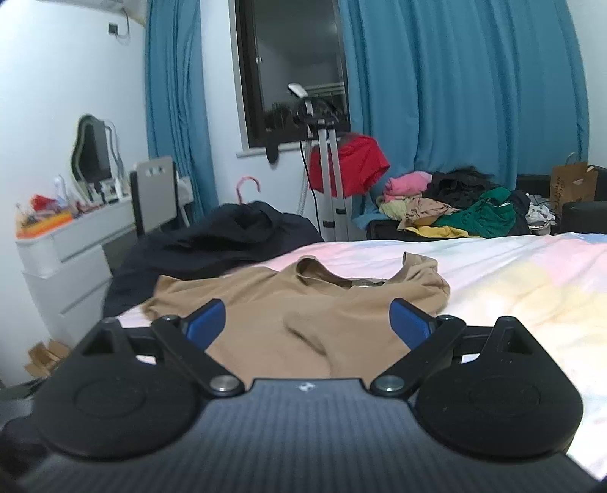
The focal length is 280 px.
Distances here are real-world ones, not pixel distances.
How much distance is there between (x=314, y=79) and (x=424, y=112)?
77.0 centimetres

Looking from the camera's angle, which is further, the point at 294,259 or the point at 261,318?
the point at 294,259

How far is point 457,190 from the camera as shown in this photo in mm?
1289

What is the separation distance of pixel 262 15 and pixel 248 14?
0.378 ft

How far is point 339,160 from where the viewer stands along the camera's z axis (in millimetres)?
1305

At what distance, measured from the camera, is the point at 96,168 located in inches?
52.83

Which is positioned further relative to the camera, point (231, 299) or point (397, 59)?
point (397, 59)

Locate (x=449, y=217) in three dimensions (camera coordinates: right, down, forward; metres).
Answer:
(0.643, -0.092, 1.183)

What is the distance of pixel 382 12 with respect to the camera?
3.980 ft

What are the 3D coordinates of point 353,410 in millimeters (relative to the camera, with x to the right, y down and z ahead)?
(9, 35, 49)

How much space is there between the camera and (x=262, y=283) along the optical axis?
0.531 meters

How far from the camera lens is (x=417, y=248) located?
626mm

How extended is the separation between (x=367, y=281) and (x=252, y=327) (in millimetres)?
228

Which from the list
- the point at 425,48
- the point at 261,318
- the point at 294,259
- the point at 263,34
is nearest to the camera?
the point at 261,318

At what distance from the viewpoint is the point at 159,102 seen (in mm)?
1711

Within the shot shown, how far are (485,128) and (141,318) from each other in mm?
1826

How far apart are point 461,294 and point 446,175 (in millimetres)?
1117

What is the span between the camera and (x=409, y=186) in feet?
4.588

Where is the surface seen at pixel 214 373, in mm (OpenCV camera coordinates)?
(-23, 33, 61)

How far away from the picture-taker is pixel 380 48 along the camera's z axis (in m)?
1.309

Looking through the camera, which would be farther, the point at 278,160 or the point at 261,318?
the point at 278,160

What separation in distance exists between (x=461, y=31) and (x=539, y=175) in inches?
40.69

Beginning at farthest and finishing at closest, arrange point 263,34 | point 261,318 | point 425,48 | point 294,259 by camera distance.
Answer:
point 263,34 → point 425,48 → point 294,259 → point 261,318
